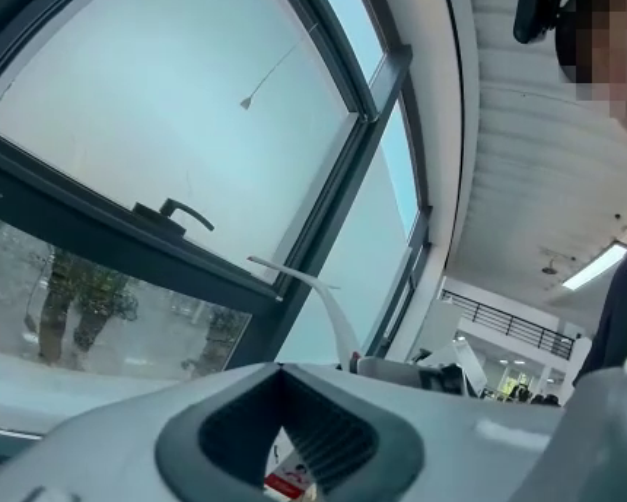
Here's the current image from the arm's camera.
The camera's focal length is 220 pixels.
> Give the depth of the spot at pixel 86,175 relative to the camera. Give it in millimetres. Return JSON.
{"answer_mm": 260}
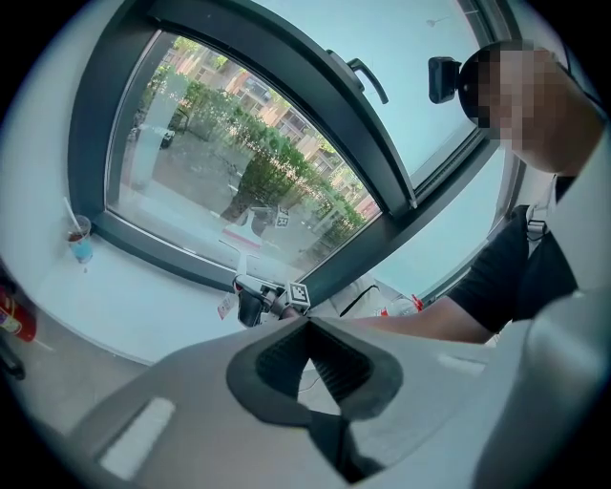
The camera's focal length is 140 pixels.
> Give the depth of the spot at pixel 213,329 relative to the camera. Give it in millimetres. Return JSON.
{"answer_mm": 416}
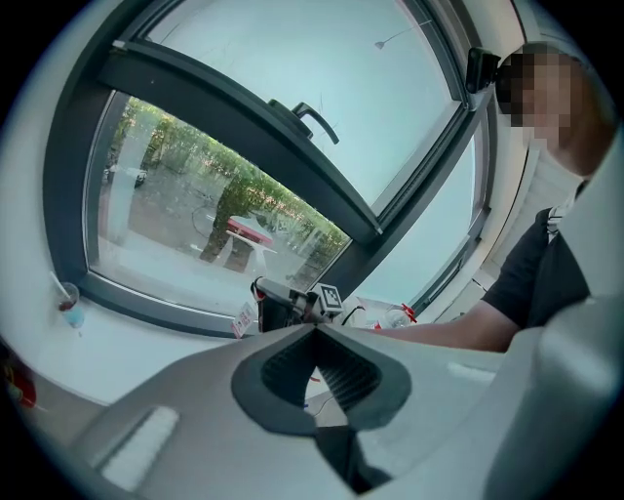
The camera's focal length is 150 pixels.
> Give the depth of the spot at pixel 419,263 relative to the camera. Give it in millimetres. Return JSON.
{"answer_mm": 1021}
